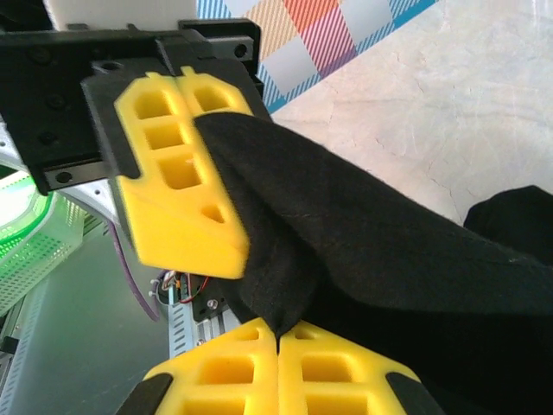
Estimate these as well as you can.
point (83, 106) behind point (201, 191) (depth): 3 cm
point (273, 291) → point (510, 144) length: 39 cm
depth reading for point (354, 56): 69 cm
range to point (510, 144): 37 cm
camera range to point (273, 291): 8 cm
